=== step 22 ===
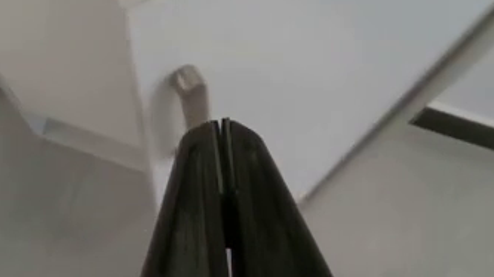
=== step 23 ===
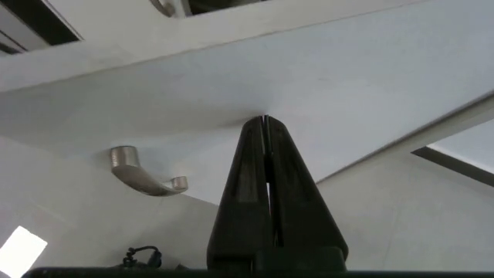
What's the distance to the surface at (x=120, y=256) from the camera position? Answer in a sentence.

The estimated depth of the surface at (x=120, y=256) from the camera is 83.4 cm.

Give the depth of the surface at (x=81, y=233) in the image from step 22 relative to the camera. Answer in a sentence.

The camera is separated from the surface at (x=81, y=233) in the image from step 22 by 90.4 cm.

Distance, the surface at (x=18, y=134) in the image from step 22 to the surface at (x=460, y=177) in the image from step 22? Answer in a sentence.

A straight line from the surface at (x=18, y=134) in the image from step 22 to the surface at (x=460, y=177) in the image from step 22 would be 89.7 cm long.

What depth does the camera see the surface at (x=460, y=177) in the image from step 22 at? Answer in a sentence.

The range from the camera to the surface at (x=460, y=177) in the image from step 22 is 100.1 cm.

